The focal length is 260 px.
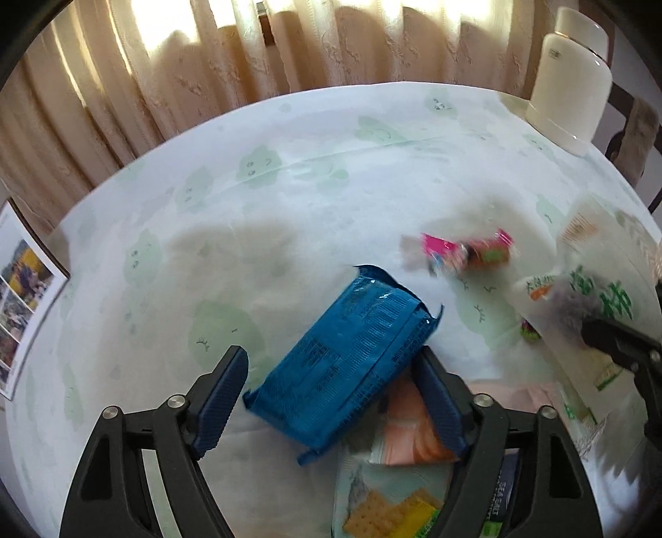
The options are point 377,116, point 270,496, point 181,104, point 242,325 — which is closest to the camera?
point 270,496

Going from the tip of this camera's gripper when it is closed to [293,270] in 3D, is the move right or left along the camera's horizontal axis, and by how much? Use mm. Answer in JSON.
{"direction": "left", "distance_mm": 21}

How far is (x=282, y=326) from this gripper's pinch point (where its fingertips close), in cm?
2.8

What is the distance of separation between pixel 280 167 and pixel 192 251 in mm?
103

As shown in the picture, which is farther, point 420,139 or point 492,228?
point 420,139

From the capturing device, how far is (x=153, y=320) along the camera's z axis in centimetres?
14.5

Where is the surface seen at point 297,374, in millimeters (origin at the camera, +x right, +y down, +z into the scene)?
(-14, 40, 104)

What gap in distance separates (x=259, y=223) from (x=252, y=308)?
0.215ft

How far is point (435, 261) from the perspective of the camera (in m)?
0.132

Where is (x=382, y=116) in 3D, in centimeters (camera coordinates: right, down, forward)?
(5.9, -18.3, 23.8)

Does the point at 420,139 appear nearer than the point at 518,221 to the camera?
No

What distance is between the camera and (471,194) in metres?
0.170

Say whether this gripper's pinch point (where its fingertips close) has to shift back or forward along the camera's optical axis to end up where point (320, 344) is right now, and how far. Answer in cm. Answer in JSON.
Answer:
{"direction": "back", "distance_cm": 2.1}

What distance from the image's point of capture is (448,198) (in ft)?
0.556

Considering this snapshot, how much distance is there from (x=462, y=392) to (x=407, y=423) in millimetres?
32

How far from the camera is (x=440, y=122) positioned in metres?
0.228

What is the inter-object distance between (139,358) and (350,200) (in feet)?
0.614

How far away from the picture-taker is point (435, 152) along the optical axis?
0.199 meters

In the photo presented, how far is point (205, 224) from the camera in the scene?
18.2cm

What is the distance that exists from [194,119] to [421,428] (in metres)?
0.843

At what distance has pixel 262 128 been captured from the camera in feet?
0.738

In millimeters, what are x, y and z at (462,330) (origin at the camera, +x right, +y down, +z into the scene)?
(72, 27, 123)

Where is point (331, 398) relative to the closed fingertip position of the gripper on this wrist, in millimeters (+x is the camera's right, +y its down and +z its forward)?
(1, 12, -37)

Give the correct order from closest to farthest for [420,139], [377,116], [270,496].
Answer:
1. [270,496]
2. [420,139]
3. [377,116]

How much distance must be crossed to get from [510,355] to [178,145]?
340mm

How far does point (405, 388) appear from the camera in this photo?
10.5 centimetres
